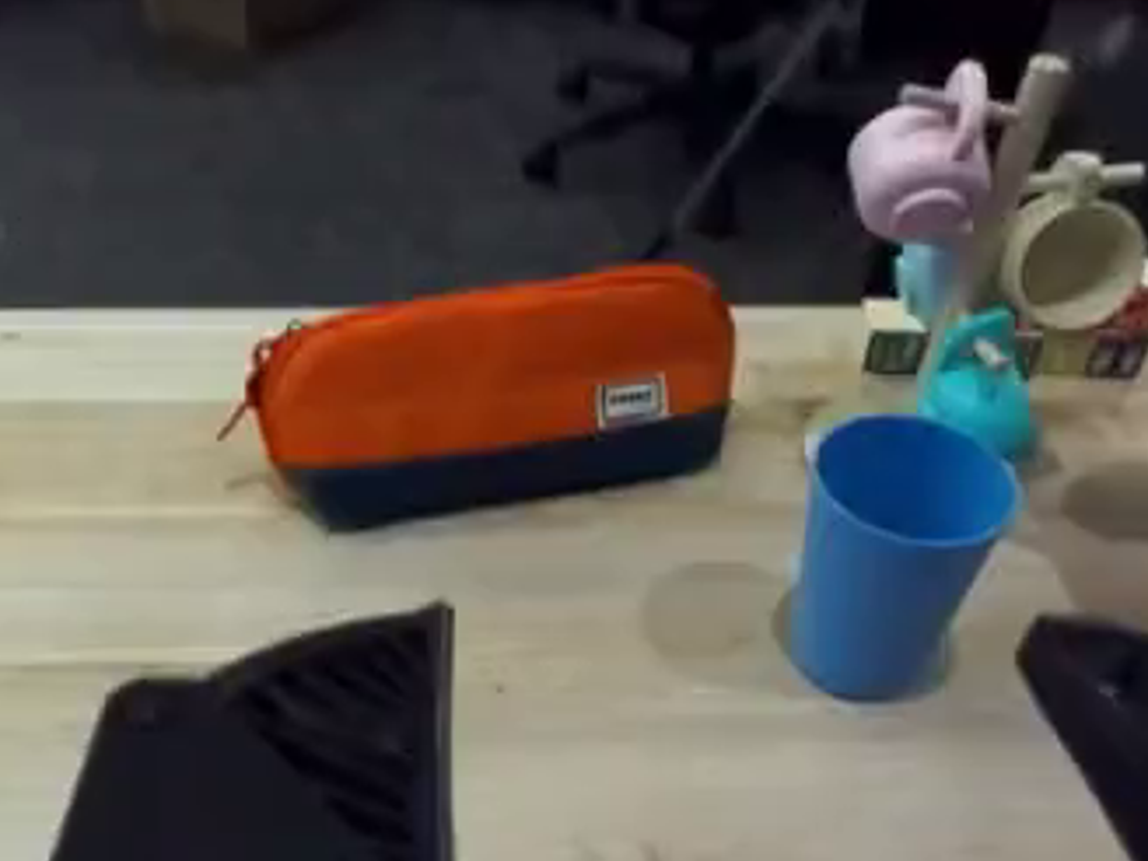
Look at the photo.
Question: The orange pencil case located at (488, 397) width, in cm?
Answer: roughly 10.2 centimeters

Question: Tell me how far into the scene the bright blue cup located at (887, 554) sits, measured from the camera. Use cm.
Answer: Estimated at 46.3 centimeters.

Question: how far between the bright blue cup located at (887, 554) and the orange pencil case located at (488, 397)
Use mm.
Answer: Approximately 201 millimeters.

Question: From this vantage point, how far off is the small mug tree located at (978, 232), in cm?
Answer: The camera is 55.4 centimeters from the small mug tree located at (978, 232).

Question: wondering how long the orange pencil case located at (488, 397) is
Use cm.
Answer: Roughly 23.0 centimeters.

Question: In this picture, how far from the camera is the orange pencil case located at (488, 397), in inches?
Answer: Looks like 23.1 inches.

